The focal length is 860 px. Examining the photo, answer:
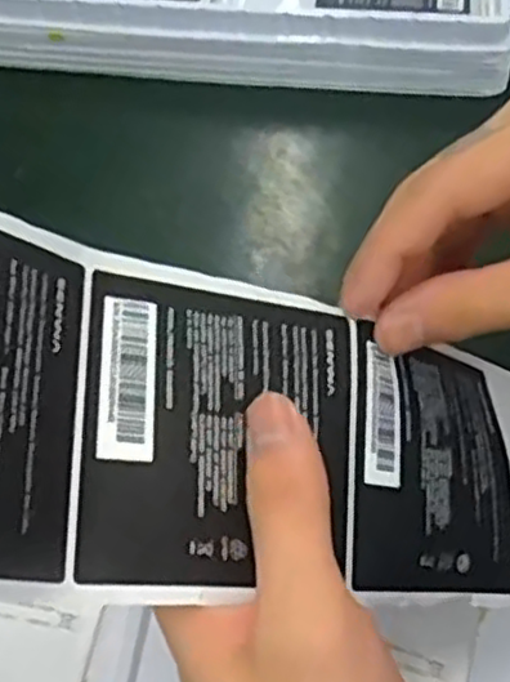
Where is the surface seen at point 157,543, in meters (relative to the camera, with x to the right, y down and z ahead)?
(-0.024, 0.050, 0.214)

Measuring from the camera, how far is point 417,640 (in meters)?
0.329

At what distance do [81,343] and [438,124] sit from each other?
347mm

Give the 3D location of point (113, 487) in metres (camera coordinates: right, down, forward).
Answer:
(-0.035, 0.036, 0.214)

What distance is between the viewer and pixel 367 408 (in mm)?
260

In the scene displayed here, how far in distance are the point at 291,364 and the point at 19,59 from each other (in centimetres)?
35.2

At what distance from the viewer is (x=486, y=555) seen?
28.4 centimetres

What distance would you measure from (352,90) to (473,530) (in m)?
0.308

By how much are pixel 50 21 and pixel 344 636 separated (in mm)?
409

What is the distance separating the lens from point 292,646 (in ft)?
0.641

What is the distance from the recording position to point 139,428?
0.221 meters

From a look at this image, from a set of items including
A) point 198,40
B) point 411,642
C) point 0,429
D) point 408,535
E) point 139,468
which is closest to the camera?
point 0,429

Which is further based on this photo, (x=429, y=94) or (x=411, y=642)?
(x=429, y=94)

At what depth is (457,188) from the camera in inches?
9.89

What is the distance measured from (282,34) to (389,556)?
1.082 ft

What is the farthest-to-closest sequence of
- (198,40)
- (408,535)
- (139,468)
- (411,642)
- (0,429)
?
(198,40) → (411,642) → (408,535) → (139,468) → (0,429)

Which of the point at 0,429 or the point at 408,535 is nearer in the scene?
the point at 0,429

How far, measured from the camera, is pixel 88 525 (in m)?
0.209

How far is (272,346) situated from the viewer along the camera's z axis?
0.811 feet

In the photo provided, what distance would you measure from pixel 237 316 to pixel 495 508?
11.7 cm

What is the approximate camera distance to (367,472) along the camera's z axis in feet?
0.837

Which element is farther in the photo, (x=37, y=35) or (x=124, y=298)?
(x=37, y=35)

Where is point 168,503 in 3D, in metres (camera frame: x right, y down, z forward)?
(-0.022, 0.041, 0.218)
